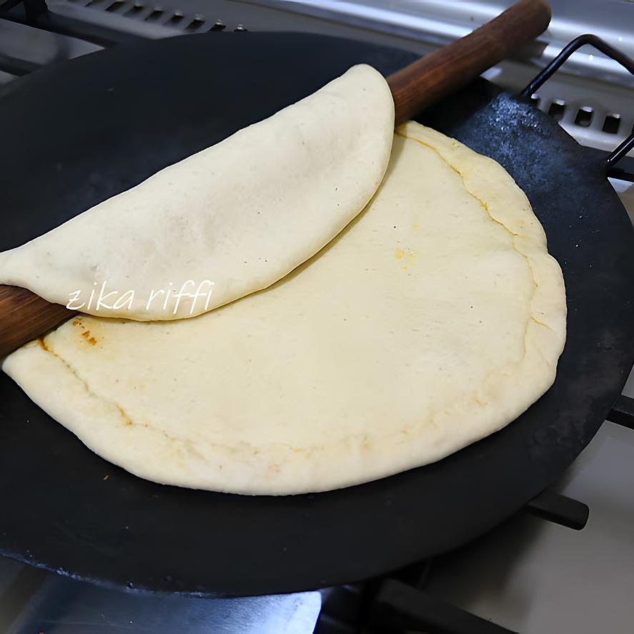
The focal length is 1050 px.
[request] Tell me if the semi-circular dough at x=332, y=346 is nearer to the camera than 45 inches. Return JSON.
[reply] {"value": true}
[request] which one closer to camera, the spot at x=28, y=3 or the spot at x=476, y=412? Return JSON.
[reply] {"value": "spot at x=476, y=412"}
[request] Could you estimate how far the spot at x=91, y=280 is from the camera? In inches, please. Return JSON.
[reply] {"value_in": 21.1}
